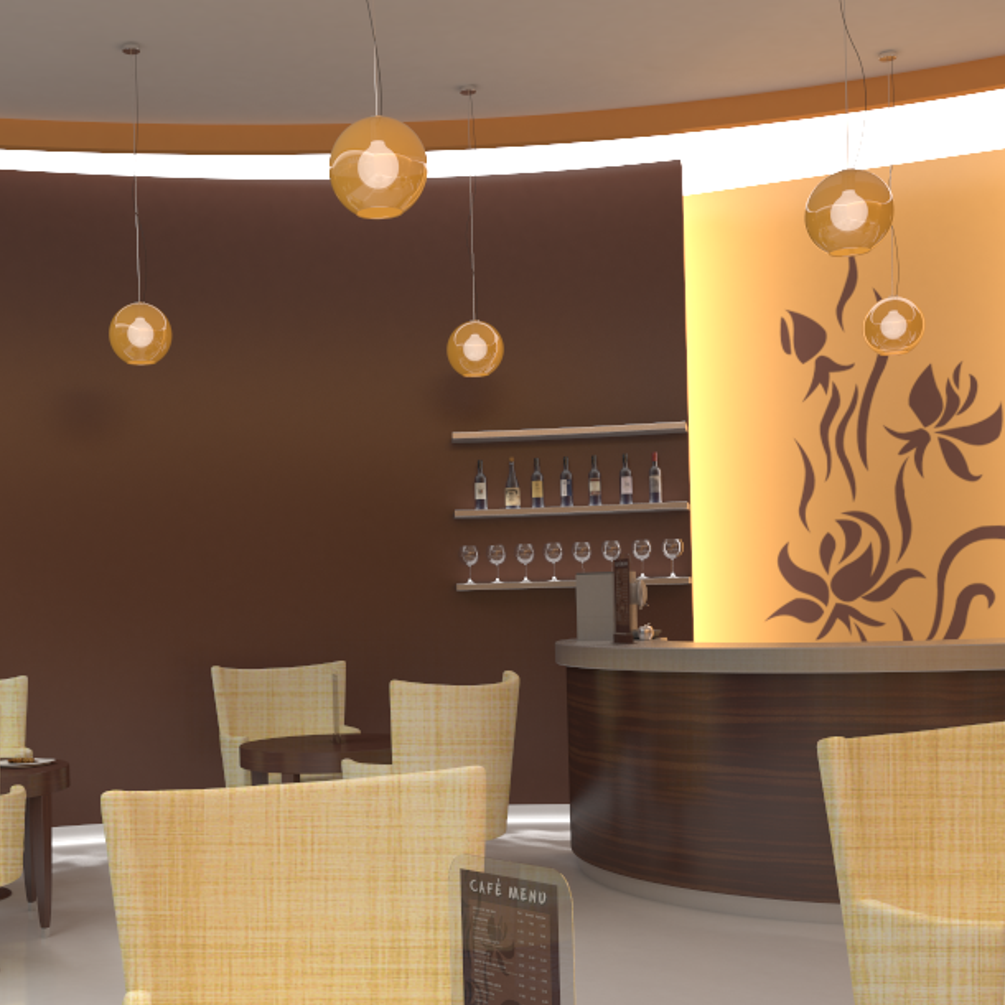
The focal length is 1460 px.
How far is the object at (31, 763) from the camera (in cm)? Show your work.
Edge pixels: (0, 763), (55, 763)
Physical span ≈ 23.8 cm
Span in the image = 55 - 0 = 55 px
Distance = focal length × physical span / span in the image = 1460 × 23.8 / 55 = 631.8 cm
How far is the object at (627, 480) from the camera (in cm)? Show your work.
Edge pixels: (625, 455), (626, 505)
Physical span ≈ 28.7 cm
Span in the image = √((626 - 625)² + (505 - 455)²) = 50 px
Distance = focal length × physical span / span in the image = 1460 × 28.7 / 50 = 838.0 cm
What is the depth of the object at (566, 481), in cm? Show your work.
Edge pixels: (565, 456), (566, 507)
Physical span ≈ 29.0 cm
Span in the image = √((566 - 565)² + (507 - 456)²) = 51 px
Distance = focal length × physical span / span in the image = 1460 × 29.0 / 51 = 830.2 cm
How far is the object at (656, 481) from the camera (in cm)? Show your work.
Edge pixels: (654, 451), (657, 504)
Physical span ≈ 29.9 cm
Span in the image = √((657 - 654)² + (504 - 451)²) = 53 px
Distance = focal length × physical span / span in the image = 1460 × 29.9 / 53 = 823.7 cm
